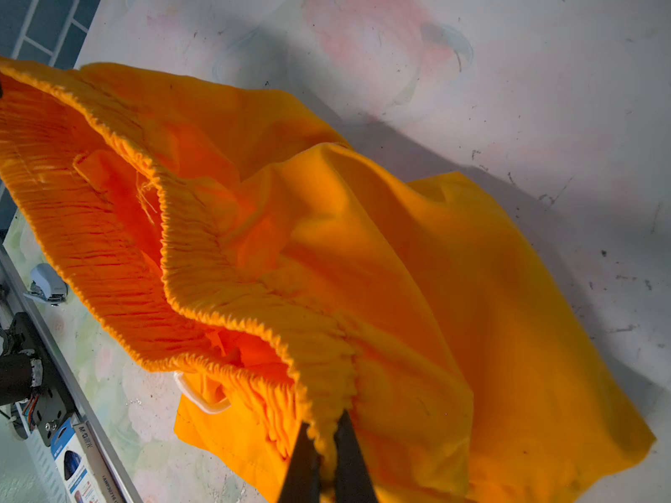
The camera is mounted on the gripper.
- Can you estimate how far the surface at (111, 295) is from the surface at (193, 295)? Use a full sentence.
- The 3D distance between the surface at (193, 295) and the surface at (111, 295) comes to 83 mm.
- Taking the surface at (647, 86) as the reference, how far behind it is the surface at (184, 50) in depth? Use a full sentence.
- How much farther the surface at (184, 50) is than the surface at (647, 86) from the camera: 164 mm.
- What's the distance to the surface at (94, 232) from the camera position? Use a full sentence.
- In this image, the depth of the surface at (94, 232) is roughly 170 mm.
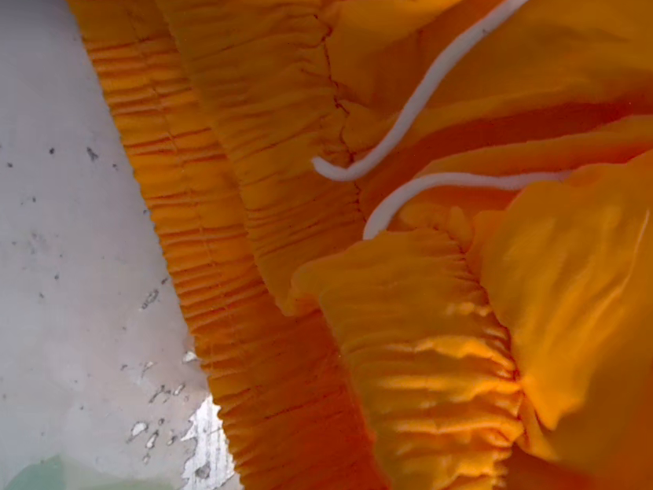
- Can you estimate how far the surface at (214, 20) is from the surface at (45, 411)? Use a full sentence.
- The 3D distance between the surface at (45, 411) and the surface at (214, 20) comes to 129 mm.
- What's the distance to the surface at (254, 270) from the camera position? Use a full sentence.
- In this image, the depth of the surface at (254, 270) is roughly 176 mm.
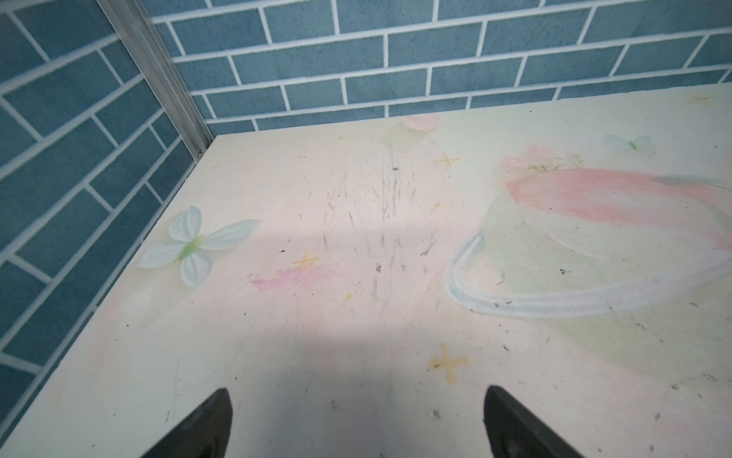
- Can you estimate how far the surface at (546, 220) is from the surface at (221, 93)? Use a full sentence.
- The 3D distance between the surface at (221, 93) and the surface at (546, 220) comes to 460 mm.
- What's the distance to the surface at (221, 93) from the camera position? Use a full sentence.
- In this image, the depth of the surface at (221, 93) is roughly 396 mm.
